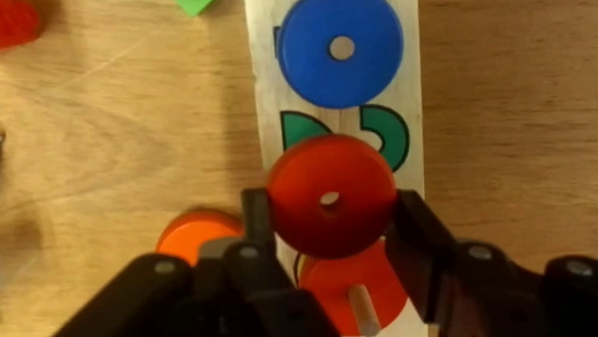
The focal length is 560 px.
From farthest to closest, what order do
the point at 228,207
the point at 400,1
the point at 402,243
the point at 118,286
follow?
1. the point at 228,207
2. the point at 400,1
3. the point at 402,243
4. the point at 118,286

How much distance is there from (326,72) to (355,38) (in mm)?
13

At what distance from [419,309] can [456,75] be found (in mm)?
89

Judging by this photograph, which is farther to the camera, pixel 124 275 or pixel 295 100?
pixel 295 100

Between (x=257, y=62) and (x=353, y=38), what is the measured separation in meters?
0.03

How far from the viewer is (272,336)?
0.301ft

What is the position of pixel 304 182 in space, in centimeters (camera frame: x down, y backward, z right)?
(0.4, -16.2, 0.1)

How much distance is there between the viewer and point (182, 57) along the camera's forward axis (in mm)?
190

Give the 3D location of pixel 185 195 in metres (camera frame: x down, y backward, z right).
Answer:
(0.010, -0.205, -0.042)

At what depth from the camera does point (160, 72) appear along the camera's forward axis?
191 millimetres

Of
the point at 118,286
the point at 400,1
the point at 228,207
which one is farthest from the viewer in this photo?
the point at 228,207

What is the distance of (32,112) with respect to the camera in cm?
19.0

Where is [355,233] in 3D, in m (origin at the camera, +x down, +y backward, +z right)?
(0.018, -0.166, 0.016)

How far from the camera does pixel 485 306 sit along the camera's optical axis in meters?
0.10

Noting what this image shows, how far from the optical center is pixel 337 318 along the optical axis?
19.6 centimetres

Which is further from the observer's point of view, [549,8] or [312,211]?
[549,8]

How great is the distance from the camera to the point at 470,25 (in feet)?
0.64

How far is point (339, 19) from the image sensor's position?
173mm

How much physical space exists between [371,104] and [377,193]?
4.3 cm

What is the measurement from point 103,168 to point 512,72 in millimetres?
147

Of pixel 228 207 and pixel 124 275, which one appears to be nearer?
pixel 124 275

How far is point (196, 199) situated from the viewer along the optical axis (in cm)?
20.6

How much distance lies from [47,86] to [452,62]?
0.461 feet
